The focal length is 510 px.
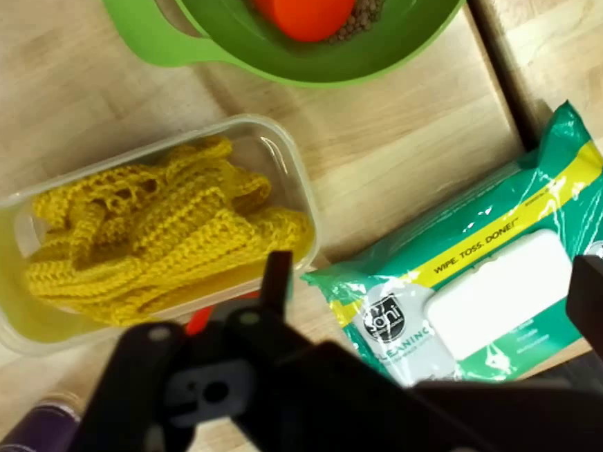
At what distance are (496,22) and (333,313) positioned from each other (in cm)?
25.1

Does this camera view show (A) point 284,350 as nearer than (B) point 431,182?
Yes

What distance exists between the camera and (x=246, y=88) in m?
0.38

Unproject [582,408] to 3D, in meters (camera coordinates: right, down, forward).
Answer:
(0.050, 0.033, 0.087)

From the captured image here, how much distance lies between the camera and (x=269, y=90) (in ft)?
1.25

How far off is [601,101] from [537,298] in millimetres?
159

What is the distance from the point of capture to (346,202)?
0.40m

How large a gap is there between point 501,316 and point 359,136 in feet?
0.56

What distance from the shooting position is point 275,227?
32.7 centimetres

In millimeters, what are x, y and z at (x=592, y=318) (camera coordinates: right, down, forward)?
(84, 27, 140)

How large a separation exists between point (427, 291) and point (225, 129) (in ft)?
0.59

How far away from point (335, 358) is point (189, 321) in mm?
288

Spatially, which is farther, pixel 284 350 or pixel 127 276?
pixel 127 276

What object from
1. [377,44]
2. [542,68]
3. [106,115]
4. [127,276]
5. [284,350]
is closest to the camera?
[284,350]

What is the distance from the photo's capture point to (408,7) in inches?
13.38

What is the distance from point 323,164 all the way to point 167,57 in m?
0.14

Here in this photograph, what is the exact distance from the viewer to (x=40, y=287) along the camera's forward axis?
1.090 ft

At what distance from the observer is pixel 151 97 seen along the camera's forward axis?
38.8 centimetres

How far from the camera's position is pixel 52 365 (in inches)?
17.74

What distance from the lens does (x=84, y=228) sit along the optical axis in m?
0.33

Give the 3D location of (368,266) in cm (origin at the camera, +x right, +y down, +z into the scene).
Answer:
(4.9, 3.0, 36.8)

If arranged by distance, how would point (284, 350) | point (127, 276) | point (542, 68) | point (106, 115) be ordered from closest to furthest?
point (284, 350)
point (127, 276)
point (542, 68)
point (106, 115)

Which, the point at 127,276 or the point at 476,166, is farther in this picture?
the point at 476,166
